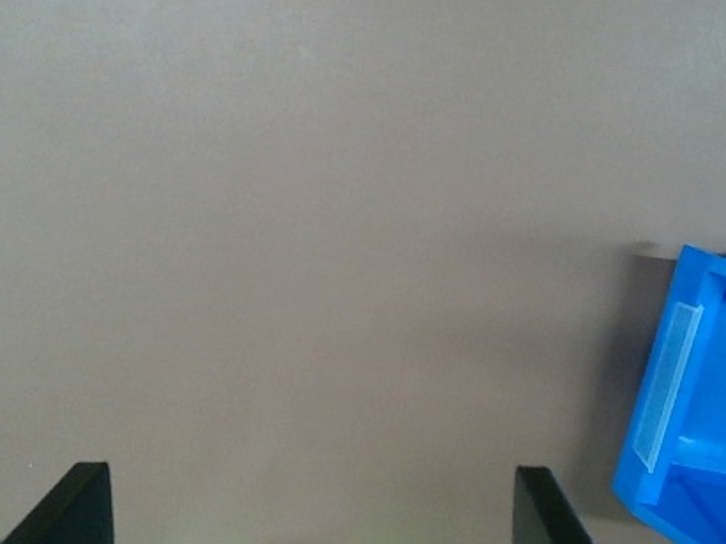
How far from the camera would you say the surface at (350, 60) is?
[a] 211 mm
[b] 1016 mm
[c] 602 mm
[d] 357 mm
c
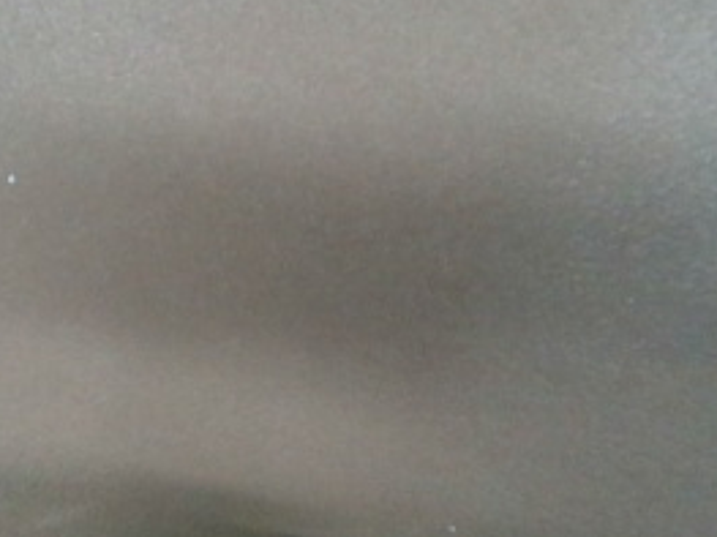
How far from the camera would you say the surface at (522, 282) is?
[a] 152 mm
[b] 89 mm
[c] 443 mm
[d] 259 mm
a
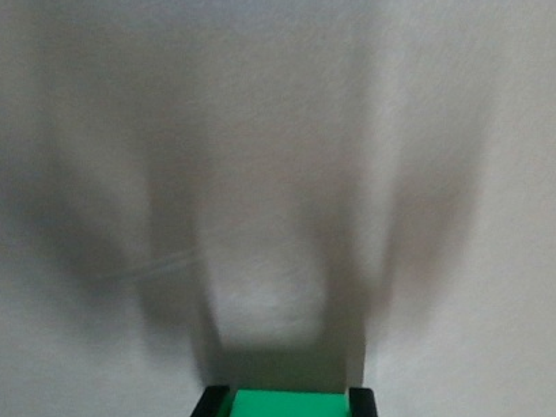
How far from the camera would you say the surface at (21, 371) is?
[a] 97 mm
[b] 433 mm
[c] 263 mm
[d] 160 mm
d
